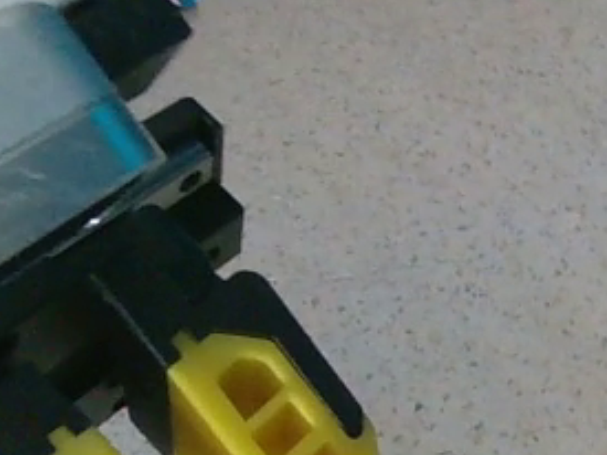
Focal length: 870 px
* **depth order pixel 424,14 vs pixel 248,347 - farther:** pixel 424,14
* **sensor-to-pixel 135,197 distance:** 17.4 centimetres
* **camera-nearest of pixel 515,56 and pixel 407,330:** pixel 407,330
* **pixel 246,447 ↔ pixel 407,330 distance:** 22.0 centimetres
* **depth reading for pixel 246,447:** 15.8 centimetres
* **pixel 135,197 distance from pixel 248,347:** 3.7 centimetres
